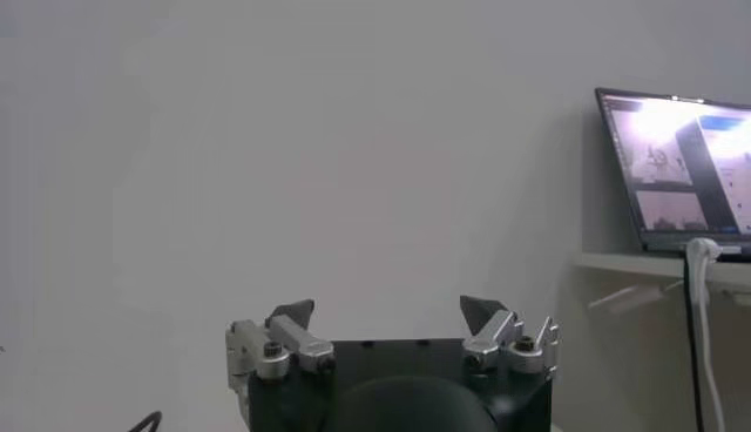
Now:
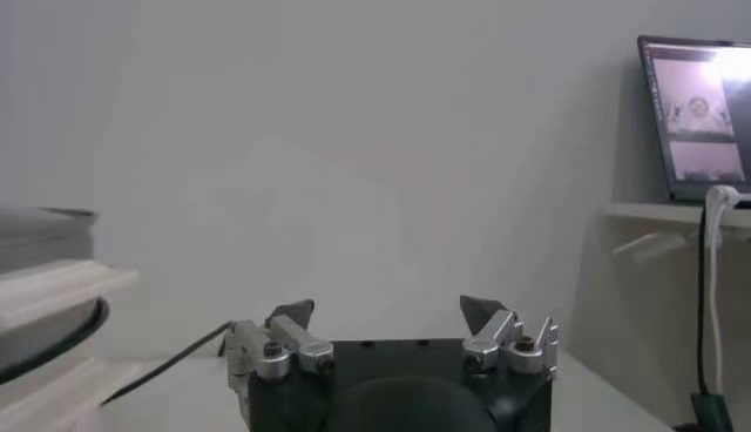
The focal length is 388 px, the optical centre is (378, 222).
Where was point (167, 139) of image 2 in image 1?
[89, 189]
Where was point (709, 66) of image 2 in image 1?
[663, 118]
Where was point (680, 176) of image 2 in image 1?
[649, 226]
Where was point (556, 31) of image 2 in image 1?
[517, 81]
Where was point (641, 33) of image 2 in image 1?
[598, 85]
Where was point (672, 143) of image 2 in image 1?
[638, 193]
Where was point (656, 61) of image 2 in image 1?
[614, 112]
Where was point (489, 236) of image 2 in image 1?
[460, 293]
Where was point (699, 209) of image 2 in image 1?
[680, 262]
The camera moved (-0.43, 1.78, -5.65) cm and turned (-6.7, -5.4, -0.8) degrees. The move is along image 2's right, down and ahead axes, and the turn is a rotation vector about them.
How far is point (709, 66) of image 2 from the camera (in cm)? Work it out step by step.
Same point in image 1: (663, 118)
Lens distortion: small
Corrected for the turn = (663, 118) rotated by (6.7, 5.4, 0.8) degrees = (739, 61)
Disparity in x = 739 - 709 = 30 px
Pixels from centre = 739 - 378 = 361 px
Depth = (focal length · move right - pixels from centre · move ahead) / disparity = (388 · (-0.43) - 361 · (-5.65)) / 30 = (-166.84 - (-2039.65)) / 30 = 1872.81 / 30 = 62.4 cm
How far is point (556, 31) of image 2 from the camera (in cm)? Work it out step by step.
Same point in image 1: (517, 81)
Lens distortion: small
Corrected for the turn = (517, 81) rotated by (6.7, 5.4, 0.8) degrees = (571, 22)
Disparity in x = 571 - 556 = 15 px
Pixels from centre = 571 - 378 = 193 px
Depth = (focal length · move right - pixels from centre · move ahead) / disparity = (388 · (-0.43) - 193 · (-5.65)) / 15 = (-166.84 - (-1090.45)) / 15 = 923.61 / 15 = 61.6 cm
